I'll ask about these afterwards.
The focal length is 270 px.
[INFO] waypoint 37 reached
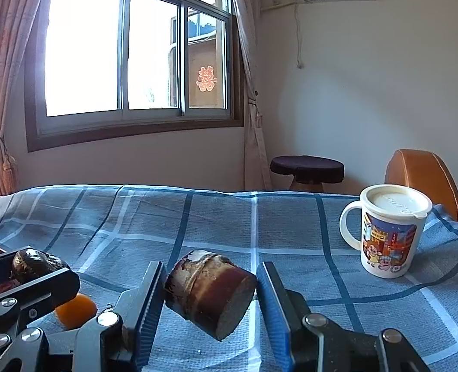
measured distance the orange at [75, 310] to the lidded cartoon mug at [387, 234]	0.3m.
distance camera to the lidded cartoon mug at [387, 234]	0.3m.
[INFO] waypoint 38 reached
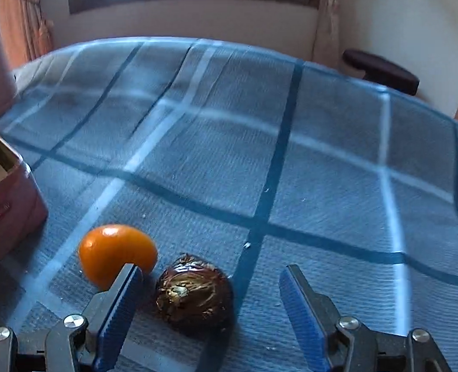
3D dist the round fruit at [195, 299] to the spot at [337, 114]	0.2m.
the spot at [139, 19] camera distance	1.0m.
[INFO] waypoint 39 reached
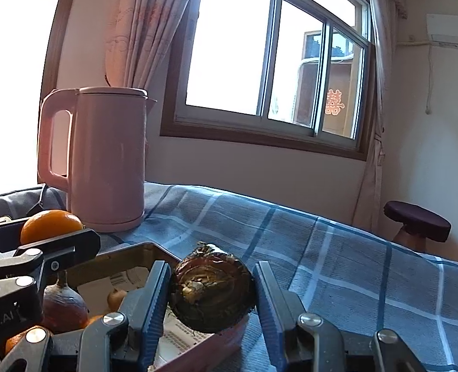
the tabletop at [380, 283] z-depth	0.3m.
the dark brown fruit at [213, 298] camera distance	0.1m.
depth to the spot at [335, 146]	1.9m.
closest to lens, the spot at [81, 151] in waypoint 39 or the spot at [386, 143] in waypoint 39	The spot at [81, 151] in waypoint 39.
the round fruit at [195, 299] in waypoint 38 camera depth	0.1m.
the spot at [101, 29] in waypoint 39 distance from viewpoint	0.9m.
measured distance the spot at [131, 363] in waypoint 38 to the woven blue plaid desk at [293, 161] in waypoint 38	0.2m.
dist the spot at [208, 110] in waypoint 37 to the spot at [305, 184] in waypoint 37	1.0m.
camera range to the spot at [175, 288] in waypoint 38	0.1m.
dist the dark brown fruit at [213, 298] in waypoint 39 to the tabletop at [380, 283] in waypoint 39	0.3m.
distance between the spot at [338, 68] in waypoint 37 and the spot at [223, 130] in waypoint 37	1.2m.
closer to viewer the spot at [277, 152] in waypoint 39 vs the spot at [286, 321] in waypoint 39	The spot at [286, 321] in waypoint 39.
